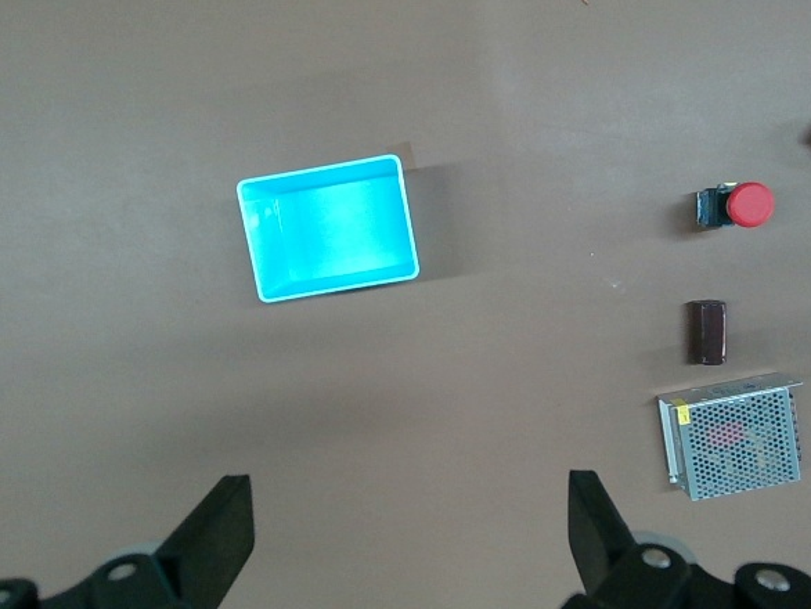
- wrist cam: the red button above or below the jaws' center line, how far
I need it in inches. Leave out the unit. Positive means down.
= -4.2
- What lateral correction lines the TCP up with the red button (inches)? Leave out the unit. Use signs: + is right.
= +10.7
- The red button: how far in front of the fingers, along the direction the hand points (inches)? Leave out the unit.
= 11.9
